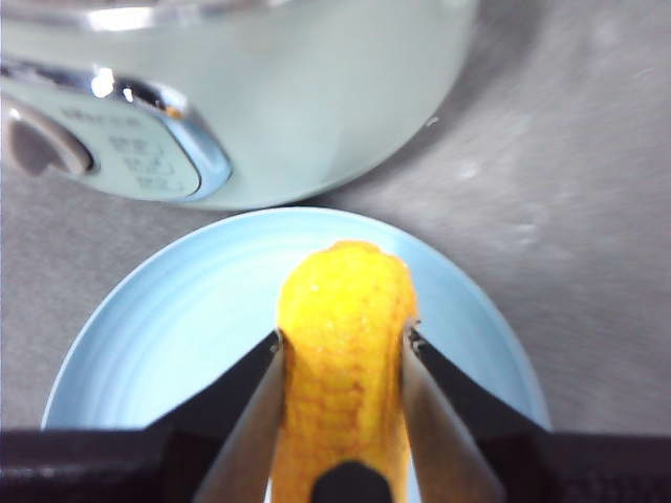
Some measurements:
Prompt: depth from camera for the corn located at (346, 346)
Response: 0.115 metres

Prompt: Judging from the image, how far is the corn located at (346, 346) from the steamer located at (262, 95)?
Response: 0.085 metres

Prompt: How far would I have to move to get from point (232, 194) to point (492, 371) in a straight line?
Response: 0.134 metres

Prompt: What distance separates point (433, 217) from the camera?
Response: 0.242 metres

